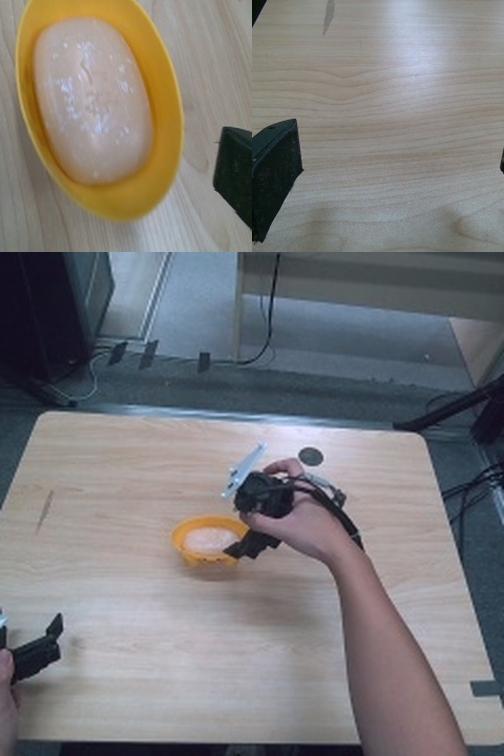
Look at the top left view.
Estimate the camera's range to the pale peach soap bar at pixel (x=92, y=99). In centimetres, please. 13.4 cm.
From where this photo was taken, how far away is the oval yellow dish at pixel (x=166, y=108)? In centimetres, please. 14.2 cm.
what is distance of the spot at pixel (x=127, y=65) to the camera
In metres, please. 0.144 m.
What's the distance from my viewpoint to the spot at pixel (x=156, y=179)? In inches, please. 5.4 in.
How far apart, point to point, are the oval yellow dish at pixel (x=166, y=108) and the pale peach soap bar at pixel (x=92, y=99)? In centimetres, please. 3.7 cm.
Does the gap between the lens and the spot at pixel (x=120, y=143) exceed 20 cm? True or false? False.
